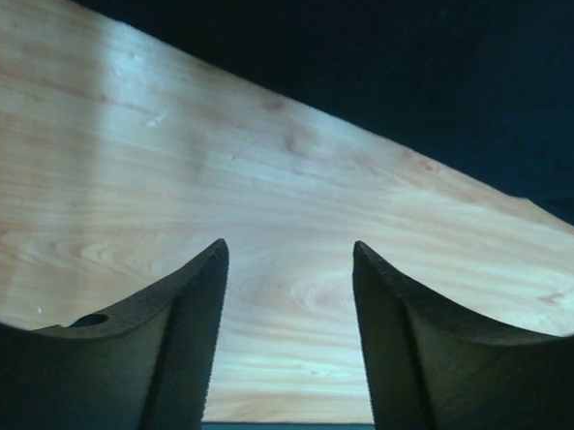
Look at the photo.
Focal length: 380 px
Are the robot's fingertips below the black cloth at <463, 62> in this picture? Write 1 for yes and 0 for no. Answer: 1
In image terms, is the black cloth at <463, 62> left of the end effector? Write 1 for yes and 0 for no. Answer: 0
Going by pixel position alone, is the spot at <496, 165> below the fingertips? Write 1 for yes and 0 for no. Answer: 0
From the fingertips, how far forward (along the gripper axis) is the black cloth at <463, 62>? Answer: about 6.5 cm
